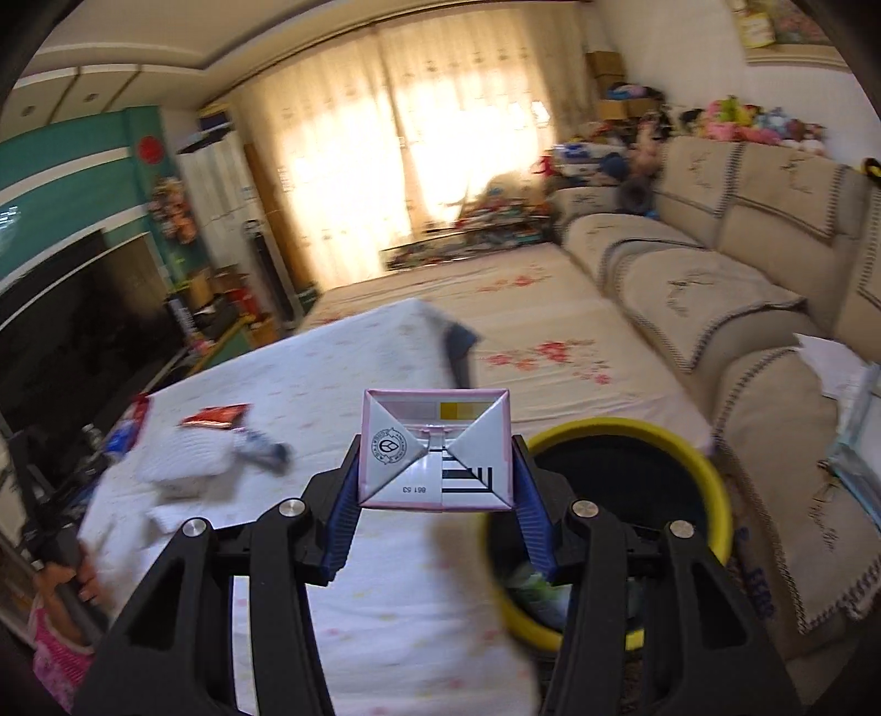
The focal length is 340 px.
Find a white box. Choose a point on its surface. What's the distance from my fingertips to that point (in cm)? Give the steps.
Where the fingertips would meet: at (439, 454), depth ≈ 12.9 cm
White box: at (435, 451), depth ≈ 9.9 cm
Ahead = object depth - fingertip depth = 9.9 - 12.9 = -3.0 cm
Right of the fingertips ≈ -0.2 cm
Down from the fingertips ≈ -0.9 cm
Straight-line distance = sqrt(ahead^2 + right^2 + down^2) = sqrt((-3.0)^2 + (-0.2)^2 + (-0.9)^2) = 3.1 cm
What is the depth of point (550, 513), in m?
0.074
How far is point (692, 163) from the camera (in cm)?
115.4
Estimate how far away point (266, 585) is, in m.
0.048
